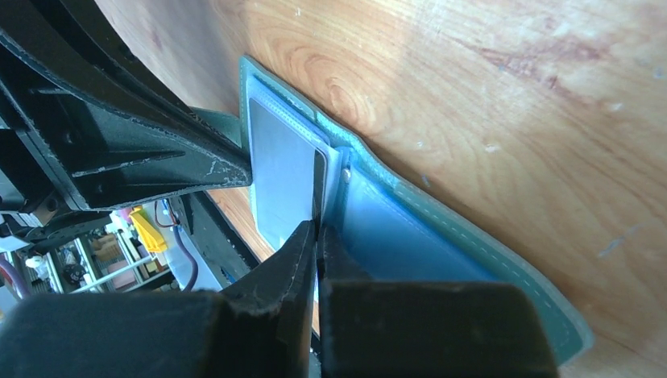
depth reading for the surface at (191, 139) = 0.16 meters.
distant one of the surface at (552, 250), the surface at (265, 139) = The surface at (265, 139).
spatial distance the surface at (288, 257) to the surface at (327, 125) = 0.05 meters.
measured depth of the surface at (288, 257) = 0.10 meters.
